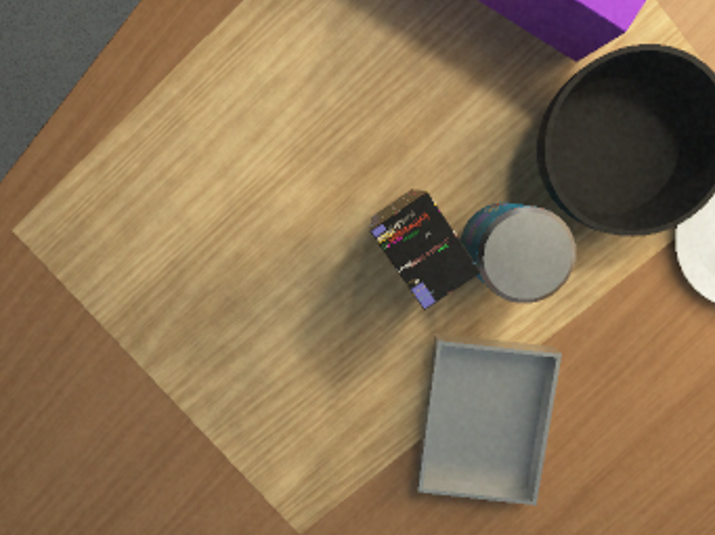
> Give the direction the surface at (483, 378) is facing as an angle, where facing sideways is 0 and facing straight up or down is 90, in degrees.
90 degrees.
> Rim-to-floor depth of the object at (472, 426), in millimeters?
25 mm.
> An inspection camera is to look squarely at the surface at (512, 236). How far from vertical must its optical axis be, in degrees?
0 degrees.
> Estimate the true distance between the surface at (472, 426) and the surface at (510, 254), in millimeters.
208 mm.
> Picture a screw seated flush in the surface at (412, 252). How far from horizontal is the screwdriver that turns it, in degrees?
90 degrees.
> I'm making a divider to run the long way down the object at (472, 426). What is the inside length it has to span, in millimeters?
142 mm.
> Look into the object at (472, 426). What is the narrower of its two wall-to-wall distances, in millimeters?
105 mm.
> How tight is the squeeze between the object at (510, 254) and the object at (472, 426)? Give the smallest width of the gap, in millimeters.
54 mm.
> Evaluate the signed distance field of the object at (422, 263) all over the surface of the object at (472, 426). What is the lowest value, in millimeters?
64 mm.
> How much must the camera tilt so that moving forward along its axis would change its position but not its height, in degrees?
83 degrees.
